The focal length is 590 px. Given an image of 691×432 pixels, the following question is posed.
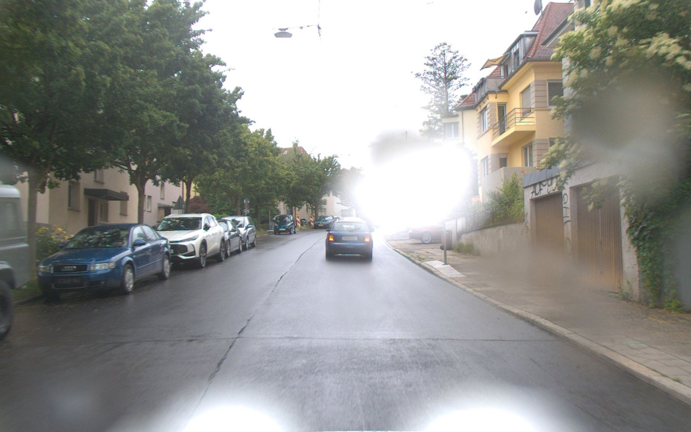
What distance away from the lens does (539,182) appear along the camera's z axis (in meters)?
15.5

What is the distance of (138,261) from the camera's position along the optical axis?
43.0ft

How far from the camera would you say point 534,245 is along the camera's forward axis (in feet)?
52.7

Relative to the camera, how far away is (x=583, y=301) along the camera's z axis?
35.1 feet

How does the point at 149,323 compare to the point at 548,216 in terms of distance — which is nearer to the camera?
the point at 149,323

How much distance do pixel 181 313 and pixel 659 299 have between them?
25.7ft

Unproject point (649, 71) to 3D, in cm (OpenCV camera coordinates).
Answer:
(478, -217, 928)

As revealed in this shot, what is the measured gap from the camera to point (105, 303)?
11312 mm

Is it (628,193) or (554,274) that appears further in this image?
(554,274)

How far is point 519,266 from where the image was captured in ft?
55.7

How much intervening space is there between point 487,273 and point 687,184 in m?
7.37

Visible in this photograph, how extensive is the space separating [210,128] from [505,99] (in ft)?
67.5

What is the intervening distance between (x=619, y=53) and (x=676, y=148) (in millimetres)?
1848

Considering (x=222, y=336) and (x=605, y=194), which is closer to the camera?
(x=222, y=336)

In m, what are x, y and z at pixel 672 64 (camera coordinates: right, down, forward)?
(4.61, -2.04, 8.32)

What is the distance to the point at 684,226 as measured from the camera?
9.17 meters

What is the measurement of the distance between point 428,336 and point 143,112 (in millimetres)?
9943

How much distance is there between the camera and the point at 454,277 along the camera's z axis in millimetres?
15636

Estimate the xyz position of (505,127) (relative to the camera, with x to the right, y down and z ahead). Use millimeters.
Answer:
(9804, -5165, 36350)

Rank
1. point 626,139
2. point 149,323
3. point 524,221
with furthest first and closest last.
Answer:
point 524,221, point 626,139, point 149,323

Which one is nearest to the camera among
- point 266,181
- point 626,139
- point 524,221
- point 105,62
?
point 626,139

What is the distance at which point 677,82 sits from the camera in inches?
352

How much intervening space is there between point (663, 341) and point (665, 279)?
121 inches
